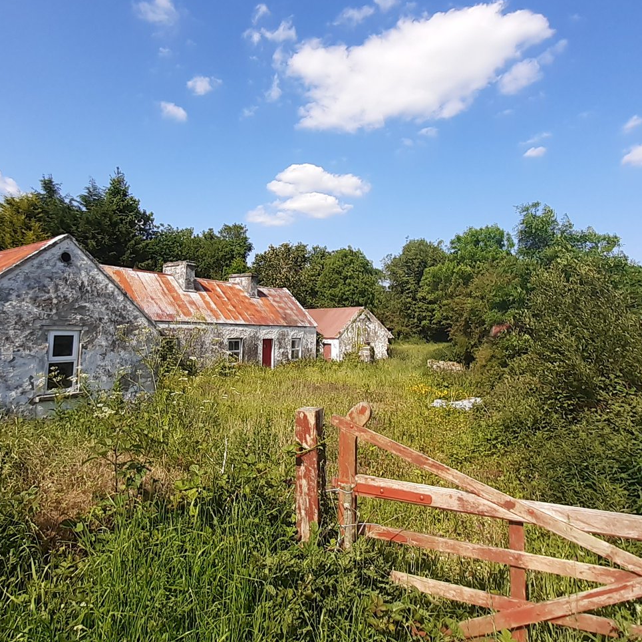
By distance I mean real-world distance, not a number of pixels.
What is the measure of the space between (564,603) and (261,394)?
11075 millimetres

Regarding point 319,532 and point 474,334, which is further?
point 474,334

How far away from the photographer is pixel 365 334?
30.5 m

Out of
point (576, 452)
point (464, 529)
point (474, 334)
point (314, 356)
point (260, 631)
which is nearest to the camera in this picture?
point (260, 631)

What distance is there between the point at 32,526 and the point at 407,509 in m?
3.96

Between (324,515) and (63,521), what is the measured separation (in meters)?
2.21

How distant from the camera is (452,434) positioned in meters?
9.61

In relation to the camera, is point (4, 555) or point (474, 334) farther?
point (474, 334)

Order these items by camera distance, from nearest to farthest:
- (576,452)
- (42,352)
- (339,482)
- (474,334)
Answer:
(339,482)
(576,452)
(42,352)
(474,334)

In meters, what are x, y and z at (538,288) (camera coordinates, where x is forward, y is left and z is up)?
(10.93, -6.11, 0.91)

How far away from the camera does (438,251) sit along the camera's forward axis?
188 feet

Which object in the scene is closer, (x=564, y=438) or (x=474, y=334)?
(x=564, y=438)

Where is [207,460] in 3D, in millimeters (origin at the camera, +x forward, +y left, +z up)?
(4312, 1124, -1402)

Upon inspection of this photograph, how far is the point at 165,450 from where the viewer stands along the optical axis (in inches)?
182

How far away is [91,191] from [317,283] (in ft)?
77.4

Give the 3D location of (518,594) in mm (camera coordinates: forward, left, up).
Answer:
(2732, -1324, -1815)

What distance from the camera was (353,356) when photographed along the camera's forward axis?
27355 mm

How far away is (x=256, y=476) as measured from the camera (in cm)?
367

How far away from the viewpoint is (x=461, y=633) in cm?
271

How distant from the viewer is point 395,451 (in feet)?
9.65

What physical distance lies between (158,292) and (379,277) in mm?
47619

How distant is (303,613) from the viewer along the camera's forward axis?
9.03ft

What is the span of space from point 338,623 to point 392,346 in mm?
39097
